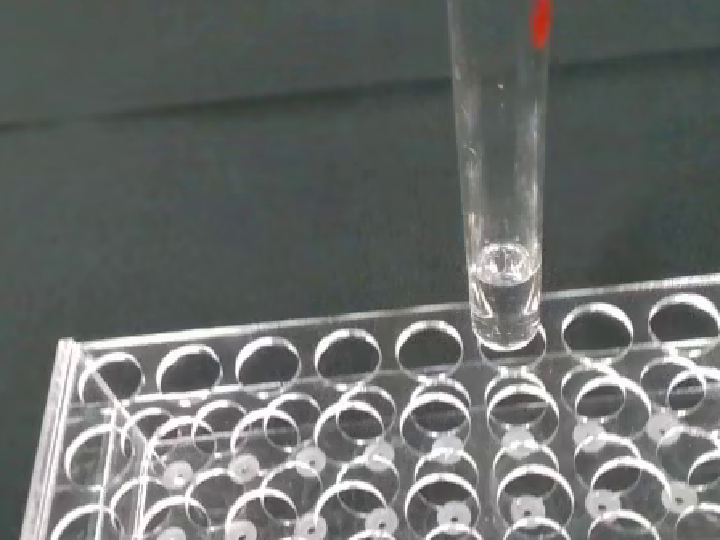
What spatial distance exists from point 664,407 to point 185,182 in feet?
0.75

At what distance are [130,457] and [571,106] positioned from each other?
23.8cm

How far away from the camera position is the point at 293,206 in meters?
0.42

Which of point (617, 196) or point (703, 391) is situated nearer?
point (703, 391)

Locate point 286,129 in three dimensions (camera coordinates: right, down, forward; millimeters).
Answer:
(-33, -64, 449)

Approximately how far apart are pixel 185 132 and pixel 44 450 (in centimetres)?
21.7

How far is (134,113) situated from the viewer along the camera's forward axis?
472mm

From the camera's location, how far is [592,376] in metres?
0.30

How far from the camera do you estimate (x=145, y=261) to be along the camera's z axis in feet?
1.36

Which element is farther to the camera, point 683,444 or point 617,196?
point 617,196

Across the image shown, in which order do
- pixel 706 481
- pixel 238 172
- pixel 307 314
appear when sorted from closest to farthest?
pixel 706 481 → pixel 307 314 → pixel 238 172

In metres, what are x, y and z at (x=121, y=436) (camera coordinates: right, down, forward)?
(-0.074, 0.052, 0.304)

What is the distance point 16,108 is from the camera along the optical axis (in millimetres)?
488

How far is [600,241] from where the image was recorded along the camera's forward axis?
0.38 meters

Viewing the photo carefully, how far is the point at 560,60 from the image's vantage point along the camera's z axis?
0.45 m

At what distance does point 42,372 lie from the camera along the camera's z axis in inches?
15.33

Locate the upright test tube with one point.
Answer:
[499,148]

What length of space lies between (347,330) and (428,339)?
78 mm
